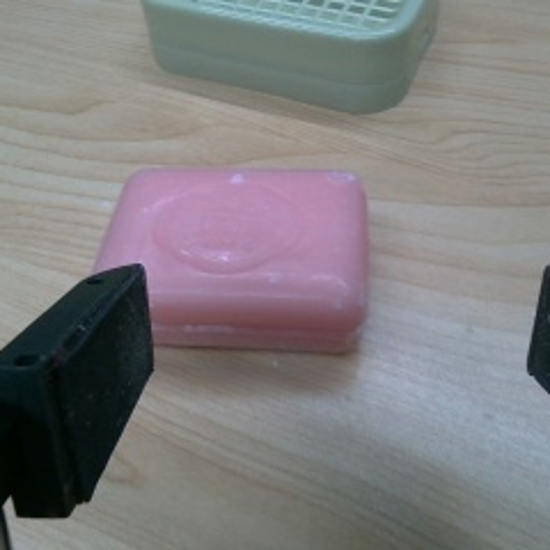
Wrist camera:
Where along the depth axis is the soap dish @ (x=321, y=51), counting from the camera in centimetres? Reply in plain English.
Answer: Approximately 19.3 centimetres.
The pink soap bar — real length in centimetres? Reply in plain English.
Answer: I'd guess 7.6 centimetres.
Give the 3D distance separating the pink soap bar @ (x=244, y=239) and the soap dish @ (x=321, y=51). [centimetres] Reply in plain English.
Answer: Around 9.6 centimetres, point to point.
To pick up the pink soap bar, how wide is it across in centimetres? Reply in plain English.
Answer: Close to 5.3 centimetres.
